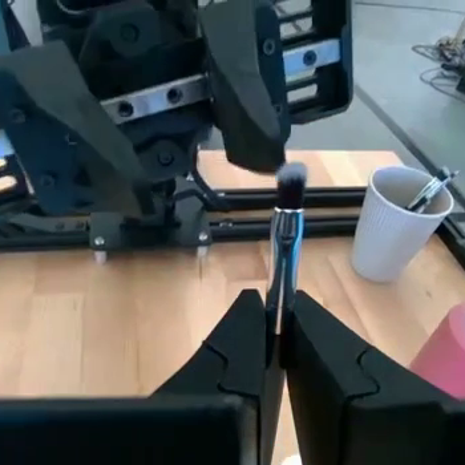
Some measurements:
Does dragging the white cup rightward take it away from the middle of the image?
yes
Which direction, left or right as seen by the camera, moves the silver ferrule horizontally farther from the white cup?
left
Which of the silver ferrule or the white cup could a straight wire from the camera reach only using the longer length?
the white cup
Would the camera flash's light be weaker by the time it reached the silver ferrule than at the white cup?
no
